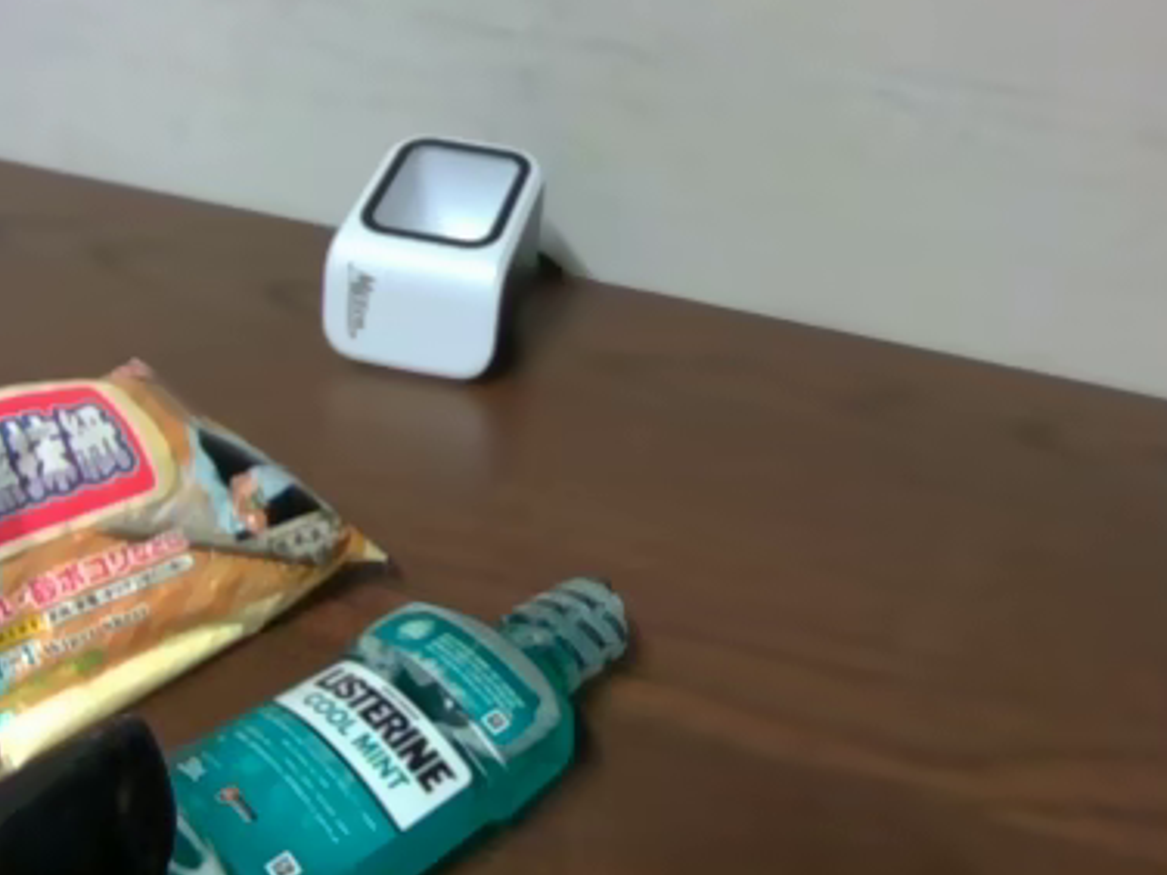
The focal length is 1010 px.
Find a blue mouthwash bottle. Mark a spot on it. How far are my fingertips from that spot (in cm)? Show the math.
Where the fingertips would meet: pixel (649, 793), depth ~ 9.5 cm
Blue mouthwash bottle: pixel (346, 783), depth ~ 24.1 cm
Ahead = object depth - fingertip depth = 24.1 - 9.5 = 14.6 cm
Right of the fingertips ~ -7.3 cm
Down from the fingertips ~ 5.2 cm
Total distance = sqrt(ahead**2 + right**2 + down**2) = sqrt(14.6**2 + (-7.3)**2 + 5.2**2) = 17.1 cm
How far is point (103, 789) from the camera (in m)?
0.09
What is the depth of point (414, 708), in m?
0.26
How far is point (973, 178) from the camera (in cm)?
55.0
